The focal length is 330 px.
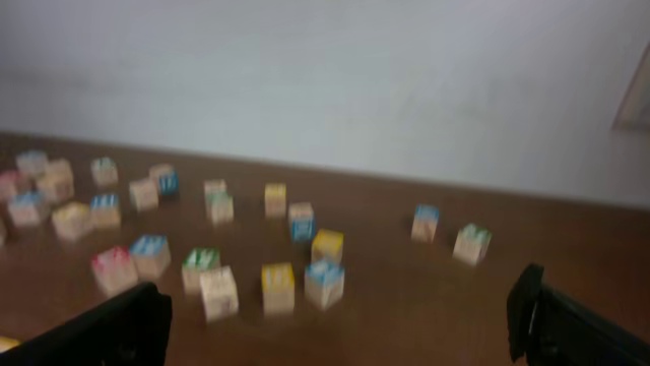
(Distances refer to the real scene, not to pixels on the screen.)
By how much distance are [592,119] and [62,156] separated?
3.231 ft

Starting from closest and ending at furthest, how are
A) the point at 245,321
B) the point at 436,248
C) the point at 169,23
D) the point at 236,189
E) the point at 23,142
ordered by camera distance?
the point at 245,321 < the point at 436,248 < the point at 236,189 < the point at 169,23 < the point at 23,142

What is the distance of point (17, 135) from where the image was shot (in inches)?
30.25

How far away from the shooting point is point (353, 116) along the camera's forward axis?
60.9 centimetres

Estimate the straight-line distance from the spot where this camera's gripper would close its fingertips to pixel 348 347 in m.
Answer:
0.233

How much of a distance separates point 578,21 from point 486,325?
461 millimetres

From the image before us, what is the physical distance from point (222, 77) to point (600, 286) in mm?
656

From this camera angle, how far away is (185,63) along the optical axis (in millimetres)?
631

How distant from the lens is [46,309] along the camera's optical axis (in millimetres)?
319

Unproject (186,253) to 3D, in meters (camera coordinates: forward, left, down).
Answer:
(0.405, 0.167, 0.089)

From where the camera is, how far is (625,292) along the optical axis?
0.376m

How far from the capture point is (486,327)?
0.322m

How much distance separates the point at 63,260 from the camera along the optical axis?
38.4 centimetres

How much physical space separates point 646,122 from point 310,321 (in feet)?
1.939

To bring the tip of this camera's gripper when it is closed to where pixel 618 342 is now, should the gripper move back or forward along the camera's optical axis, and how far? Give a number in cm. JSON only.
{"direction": "back", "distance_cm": 3.4}

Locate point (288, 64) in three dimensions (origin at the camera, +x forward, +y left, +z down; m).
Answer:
(0.592, 0.060, -0.210)

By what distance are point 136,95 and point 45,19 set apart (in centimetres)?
22.1

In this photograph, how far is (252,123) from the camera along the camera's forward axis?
657mm

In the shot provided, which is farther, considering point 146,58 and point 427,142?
point 146,58

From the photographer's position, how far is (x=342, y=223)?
48.6 centimetres

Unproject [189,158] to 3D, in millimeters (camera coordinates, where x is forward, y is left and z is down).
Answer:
(689, 278, -50)

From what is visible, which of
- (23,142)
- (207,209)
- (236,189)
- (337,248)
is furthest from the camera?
(23,142)

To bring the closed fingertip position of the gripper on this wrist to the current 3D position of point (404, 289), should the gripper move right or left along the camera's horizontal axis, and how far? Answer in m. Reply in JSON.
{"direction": "right", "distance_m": 0.092}

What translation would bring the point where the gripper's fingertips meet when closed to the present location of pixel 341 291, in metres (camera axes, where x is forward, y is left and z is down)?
(0.254, -0.021, 0.081)

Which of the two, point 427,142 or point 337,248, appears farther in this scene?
point 427,142

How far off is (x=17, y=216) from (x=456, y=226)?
2.017 feet

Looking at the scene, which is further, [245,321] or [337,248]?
[337,248]
